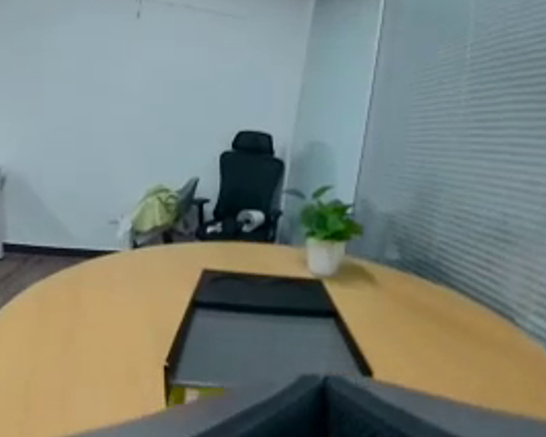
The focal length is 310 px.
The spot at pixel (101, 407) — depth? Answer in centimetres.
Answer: 28.5
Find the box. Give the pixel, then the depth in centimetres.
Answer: (261, 335), 36.6 cm
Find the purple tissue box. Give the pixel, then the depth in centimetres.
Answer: not visible
